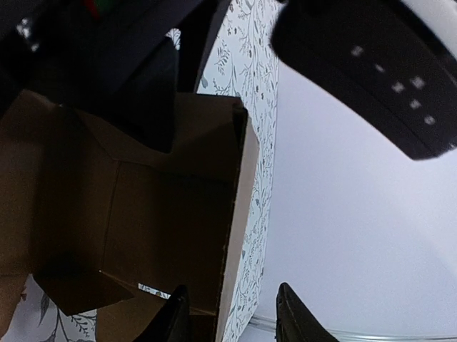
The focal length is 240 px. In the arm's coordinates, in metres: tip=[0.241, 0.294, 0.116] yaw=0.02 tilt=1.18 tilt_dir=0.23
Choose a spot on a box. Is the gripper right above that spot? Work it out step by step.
Box: pixel (110, 217)
Going straight down, the gripper lands at: (79, 237)
Gap right in the picture: about 0.029 m
Gap up in the picture: about 0.004 m
Picture right, in the arm's axes = (cos(yaw), sin(yaw)) = (cos(0.02), sin(0.02)) = (1.000, 0.020)
Picture up, in the arm's axes = (-sin(yaw), cos(yaw)) = (-0.020, 1.000)
Move = gap right * picture right + gap up * picture up = 0.029 * (1.000, 0.020) + 0.004 * (-0.020, 1.000) = (0.029, 0.005) m
Target = tip + move = (0.241, 0.294) + (0.029, 0.005) = (0.270, 0.299) m
Length of the move = sqrt(0.029^2 + 0.005^2) = 0.029 m
Lined up (within 0.02 m)? 0.029 >= 0.02, so no
